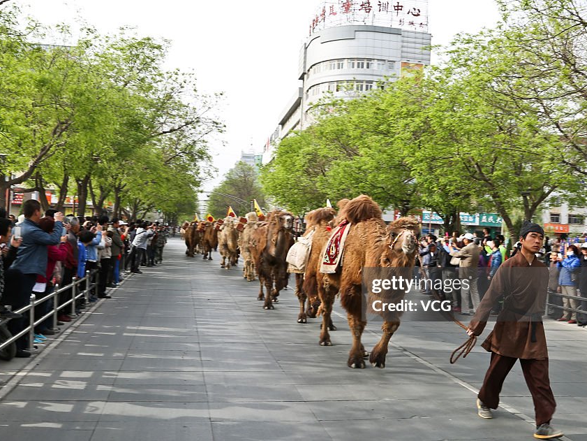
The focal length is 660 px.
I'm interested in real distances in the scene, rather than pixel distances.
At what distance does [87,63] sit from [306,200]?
54.0ft

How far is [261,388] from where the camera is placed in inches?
291

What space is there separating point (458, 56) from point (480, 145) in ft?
13.5

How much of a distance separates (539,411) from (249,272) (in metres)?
18.0

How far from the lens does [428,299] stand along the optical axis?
9.51m

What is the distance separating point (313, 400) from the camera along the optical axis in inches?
276

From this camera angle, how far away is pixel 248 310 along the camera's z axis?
576 inches

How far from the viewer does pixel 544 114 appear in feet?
57.7

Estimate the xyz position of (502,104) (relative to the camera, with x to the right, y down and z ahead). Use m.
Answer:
(6.20, -3.43, 19.67)

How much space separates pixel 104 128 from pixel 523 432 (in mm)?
19780

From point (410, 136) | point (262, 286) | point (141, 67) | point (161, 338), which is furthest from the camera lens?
point (141, 67)

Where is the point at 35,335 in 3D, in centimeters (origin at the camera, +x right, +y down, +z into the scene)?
(-379, 169, 976)

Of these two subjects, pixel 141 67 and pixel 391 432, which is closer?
pixel 391 432

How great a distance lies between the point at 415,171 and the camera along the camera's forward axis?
2390 cm

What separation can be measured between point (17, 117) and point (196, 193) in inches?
953

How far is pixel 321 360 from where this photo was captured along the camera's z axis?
30.2ft

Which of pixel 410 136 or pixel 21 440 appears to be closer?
pixel 21 440

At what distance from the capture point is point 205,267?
30.5m

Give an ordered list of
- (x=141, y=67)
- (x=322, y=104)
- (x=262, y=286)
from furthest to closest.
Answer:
(x=322, y=104), (x=141, y=67), (x=262, y=286)

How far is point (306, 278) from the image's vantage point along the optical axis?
11391 mm

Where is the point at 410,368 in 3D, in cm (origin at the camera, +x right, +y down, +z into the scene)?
(156, 198, 887)

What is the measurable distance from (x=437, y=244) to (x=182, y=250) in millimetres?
32887

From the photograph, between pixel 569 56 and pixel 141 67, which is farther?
pixel 141 67
